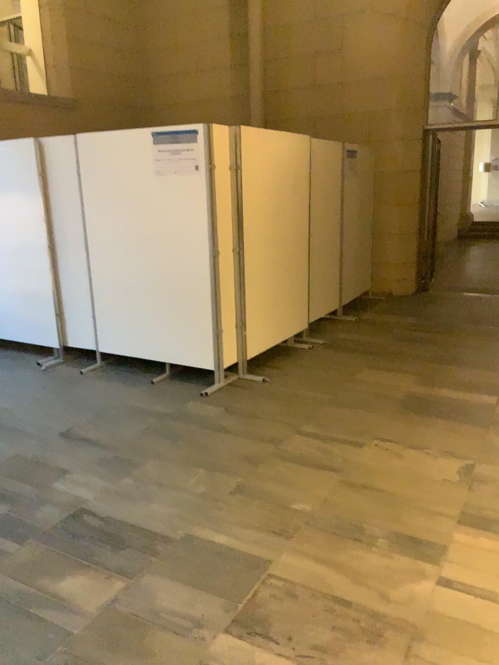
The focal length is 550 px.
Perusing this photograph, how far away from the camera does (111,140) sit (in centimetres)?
423

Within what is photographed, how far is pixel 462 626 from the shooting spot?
191cm

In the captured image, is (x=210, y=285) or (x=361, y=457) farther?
(x=210, y=285)

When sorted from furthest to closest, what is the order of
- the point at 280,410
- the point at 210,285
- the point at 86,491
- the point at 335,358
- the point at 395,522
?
1. the point at 335,358
2. the point at 210,285
3. the point at 280,410
4. the point at 86,491
5. the point at 395,522

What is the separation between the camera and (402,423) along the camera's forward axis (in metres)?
3.53

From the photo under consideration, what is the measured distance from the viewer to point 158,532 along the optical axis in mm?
2473

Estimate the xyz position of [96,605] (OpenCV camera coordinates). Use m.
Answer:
(-0.57, 1.04, 2.05)

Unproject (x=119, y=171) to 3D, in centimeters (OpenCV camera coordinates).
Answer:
(-100, -119, 426)

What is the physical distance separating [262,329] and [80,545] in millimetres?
2608

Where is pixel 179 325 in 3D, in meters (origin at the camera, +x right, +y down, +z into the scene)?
(-0.54, 0.00, 4.34)

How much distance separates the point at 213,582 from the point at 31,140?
13.2 feet

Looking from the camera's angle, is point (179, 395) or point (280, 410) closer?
point (280, 410)

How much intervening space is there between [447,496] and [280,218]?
2812mm

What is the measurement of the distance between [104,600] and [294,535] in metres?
0.83

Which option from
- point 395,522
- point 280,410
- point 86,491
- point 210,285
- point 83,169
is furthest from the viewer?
point 83,169

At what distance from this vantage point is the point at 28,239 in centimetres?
491

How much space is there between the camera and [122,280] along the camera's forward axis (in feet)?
14.8

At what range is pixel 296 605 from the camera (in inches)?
79.5

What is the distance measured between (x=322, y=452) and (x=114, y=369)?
2191mm

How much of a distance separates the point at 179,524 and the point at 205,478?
1.42ft

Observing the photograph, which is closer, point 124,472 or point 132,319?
point 124,472

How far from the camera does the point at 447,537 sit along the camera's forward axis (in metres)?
2.38

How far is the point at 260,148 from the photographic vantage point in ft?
14.3
